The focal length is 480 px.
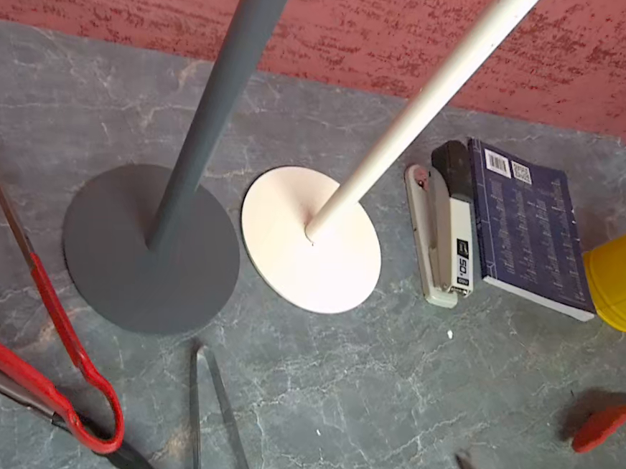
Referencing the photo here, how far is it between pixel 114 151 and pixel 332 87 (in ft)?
0.900

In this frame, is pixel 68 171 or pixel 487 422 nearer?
pixel 68 171

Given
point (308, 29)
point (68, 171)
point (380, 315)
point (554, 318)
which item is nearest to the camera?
point (68, 171)

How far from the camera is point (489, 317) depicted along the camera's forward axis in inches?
20.28

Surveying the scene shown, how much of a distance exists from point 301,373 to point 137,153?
0.220m

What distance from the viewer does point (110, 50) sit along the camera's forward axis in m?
0.435

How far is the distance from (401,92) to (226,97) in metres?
0.418

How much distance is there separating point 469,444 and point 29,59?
0.486 m

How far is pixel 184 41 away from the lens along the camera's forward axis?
486 mm

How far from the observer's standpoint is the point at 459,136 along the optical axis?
63.8 centimetres

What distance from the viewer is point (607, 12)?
584 mm

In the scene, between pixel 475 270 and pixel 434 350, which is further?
pixel 475 270

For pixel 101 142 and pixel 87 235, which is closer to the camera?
pixel 87 235

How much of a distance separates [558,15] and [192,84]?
0.395m

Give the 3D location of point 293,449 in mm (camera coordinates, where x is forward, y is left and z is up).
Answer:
(354, 17, -145)

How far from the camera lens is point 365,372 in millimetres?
413

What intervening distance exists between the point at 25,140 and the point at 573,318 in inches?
22.39

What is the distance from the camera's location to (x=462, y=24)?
54.9 centimetres

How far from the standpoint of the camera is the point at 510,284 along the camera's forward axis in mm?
540

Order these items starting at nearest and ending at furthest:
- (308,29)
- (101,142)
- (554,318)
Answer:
1. (101,142)
2. (308,29)
3. (554,318)

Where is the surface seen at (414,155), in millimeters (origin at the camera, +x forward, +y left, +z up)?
(579, -108, 84)

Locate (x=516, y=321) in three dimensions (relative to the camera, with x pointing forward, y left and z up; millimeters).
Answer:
(532, -195, -81)

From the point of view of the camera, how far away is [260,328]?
1.256 ft
